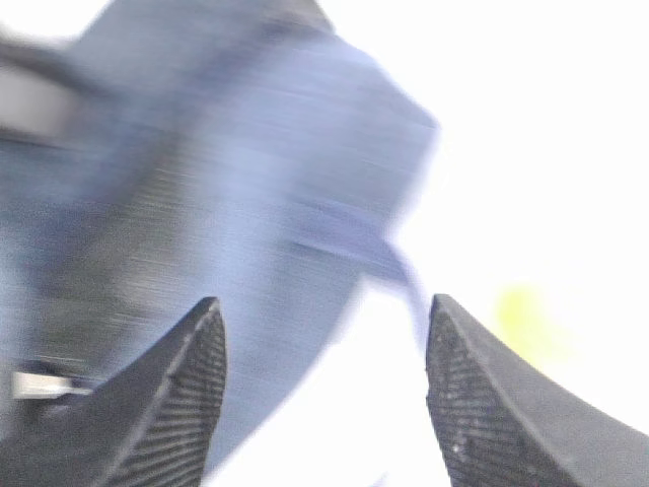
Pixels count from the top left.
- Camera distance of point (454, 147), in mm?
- 327 millimetres
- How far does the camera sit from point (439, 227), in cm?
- 32.1 centimetres
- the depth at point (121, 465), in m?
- 0.061 metres
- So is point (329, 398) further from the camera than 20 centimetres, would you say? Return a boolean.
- True
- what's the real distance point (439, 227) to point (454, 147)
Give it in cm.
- 5.4 centimetres
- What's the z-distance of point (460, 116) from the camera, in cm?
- 33.0 centimetres
